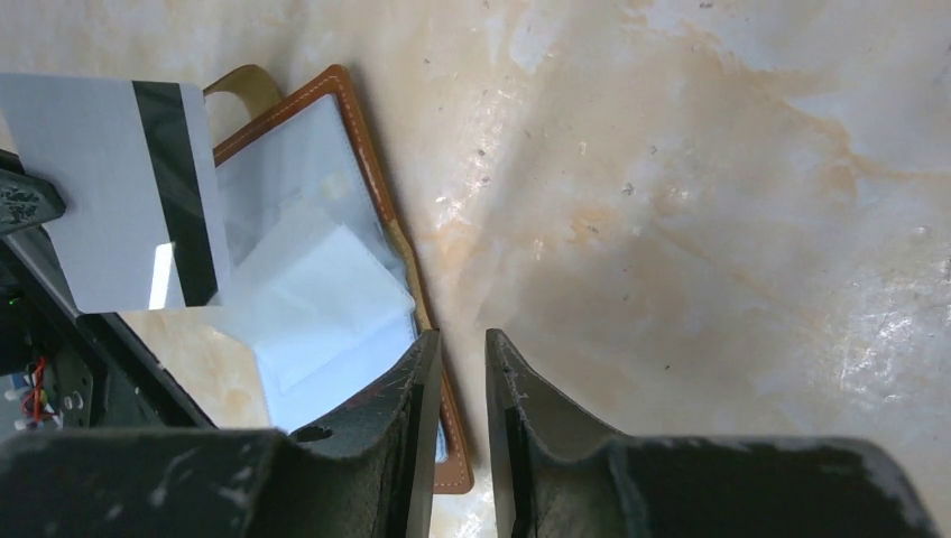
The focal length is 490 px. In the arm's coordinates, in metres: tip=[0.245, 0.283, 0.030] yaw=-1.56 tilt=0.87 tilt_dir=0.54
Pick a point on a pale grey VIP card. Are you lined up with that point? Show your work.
Pale grey VIP card: at (110, 135)
Where the gripper would land if lowered vertically: (491, 326)
Error right in the image ≈ -0.102 m
Error up in the image ≈ 0.062 m
Image right, in the arm's axes = (cos(yaw), sin(yaw)) = (cos(-1.56), sin(-1.56)) = (0.011, -1.000)
Image up, in the arm's axes = (-sin(yaw), cos(yaw)) = (1.000, 0.011)
Move = error right × image right + error up × image up = -0.102 × (0.011, -1.000) + 0.062 × (1.000, 0.011) = (0.061, 0.103) m
Goal = tip + move = (0.245, 0.283) + (0.061, 0.103) = (0.306, 0.386) m
Distance to move = √(0.061² + 0.103²) = 0.120 m
Lined up (within 0.02 m)? 0.120 ≥ 0.02, so no
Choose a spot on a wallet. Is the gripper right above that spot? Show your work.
Wallet: at (256, 156)
Where the gripper would land if lowered vertically: (491, 326)
Error right in the image ≈ -0.100 m
Error up in the image ≈ 0.059 m
Image right, in the arm's axes = (cos(yaw), sin(yaw)) = (cos(-1.56), sin(-1.56)) = (0.011, -1.000)
Image up, in the arm's axes = (-sin(yaw), cos(yaw)) = (1.000, 0.011)
Move = error right × image right + error up × image up = -0.100 × (0.011, -1.000) + 0.059 × (1.000, 0.011) = (0.058, 0.101) m
Goal = tip + move = (0.245, 0.283) + (0.058, 0.101) = (0.303, 0.384) m
Distance to move = √(0.058² + 0.101²) = 0.116 m
Lined up (within 0.02 m)? 0.116 ≥ 0.02, so no
